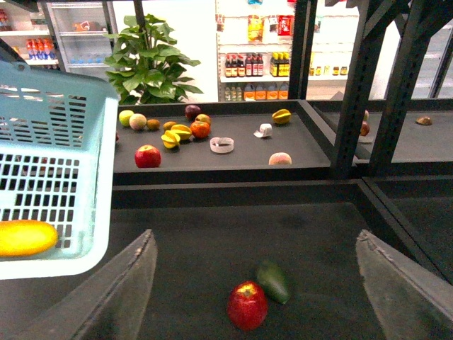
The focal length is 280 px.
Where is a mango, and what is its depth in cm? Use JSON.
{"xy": [25, 237], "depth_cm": 41.6}
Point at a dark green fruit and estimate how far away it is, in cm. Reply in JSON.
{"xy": [272, 281], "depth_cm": 56.2}
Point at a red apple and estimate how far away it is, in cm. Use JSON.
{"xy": [247, 305], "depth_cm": 49.5}
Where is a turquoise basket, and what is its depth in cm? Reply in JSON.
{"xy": [88, 178], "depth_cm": 54.8}
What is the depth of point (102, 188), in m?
0.365
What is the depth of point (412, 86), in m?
0.727
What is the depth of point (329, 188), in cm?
82.4
